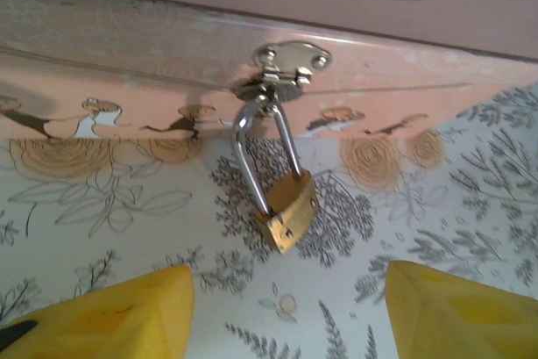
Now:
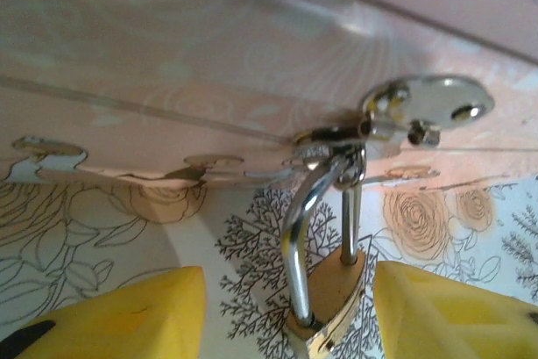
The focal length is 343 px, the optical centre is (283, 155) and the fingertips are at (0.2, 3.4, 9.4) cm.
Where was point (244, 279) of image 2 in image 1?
[232, 198]
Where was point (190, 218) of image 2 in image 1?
[191, 159]
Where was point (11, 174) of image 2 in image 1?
[78, 129]
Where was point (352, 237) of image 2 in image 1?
[293, 156]
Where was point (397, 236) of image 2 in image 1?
[352, 171]
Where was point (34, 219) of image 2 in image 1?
[92, 160]
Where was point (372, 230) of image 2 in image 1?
[331, 166]
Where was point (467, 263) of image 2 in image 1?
[416, 192]
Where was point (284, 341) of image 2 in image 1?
[262, 239]
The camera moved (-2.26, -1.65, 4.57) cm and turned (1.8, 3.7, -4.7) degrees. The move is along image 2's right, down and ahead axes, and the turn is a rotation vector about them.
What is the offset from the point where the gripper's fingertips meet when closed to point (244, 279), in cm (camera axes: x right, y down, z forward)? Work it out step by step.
Same point in image 1: (232, 198)
Lens distortion: small
Without the rotation = (232, 198) rotated by (-1.8, -3.7, 4.7) degrees = (205, 204)
Disparity in y = 204 - 279 = -75 px
Pixels from centre = 204 - 155 = 49 px
Depth = (focal length * move down - pixels from centre * move ahead) / disparity = (343 * (-1.65) - 49 * 4.57) / (-75) = (-565.95 - 223.93) / (-75) = -789.88 / (-75) = 10.5 cm
Right of the camera = (x - centre x) * depth / focal length = (244 - 283) * 10.5 / 343 = -1.2 cm
Down from the camera = (y - centre y) * depth / focal length = (279 - 155) * 10.5 / 343 = 3.8 cm
From the fingertips = (right, down, depth) - fingertips = (-1.2, 3.8, 10.5) - (0.2, 3.4, 9.4) = (-1.4, 0.4, 1.1) cm
Between the fingers? maybe
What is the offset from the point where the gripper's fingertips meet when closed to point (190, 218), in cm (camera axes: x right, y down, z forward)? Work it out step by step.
Same point in image 1: (191, 159)
Lens distortion: small
Without the rotation = (191, 159) rotated by (-1.8, -3.7, 4.7) degrees = (166, 161)
Disparity in y = 161 - 218 = -57 px
Pixels from centre = 161 - 155 = 6 px
Depth = (focal length * move down - pixels from centre * move ahead) / disparity = (343 * (-1.65) - 6 * 4.57) / (-57) = (-565.95 - 27.42) / (-57) = -593.37 / (-57) = 10.4 cm
Right of the camera = (x - centre x) * depth / focal length = (190 - 283) * 10.4 / 343 = -2.8 cm
Down from the camera = (y - centre y) * depth / focal length = (218 - 155) * 10.4 / 343 = 1.9 cm
From the fingertips = (right, down, depth) - fingertips = (-2.8, 1.9, 10.4) - (0.2, 3.4, 9.4) = (-3.0, -1.5, 1.0) cm
Between the fingers? no
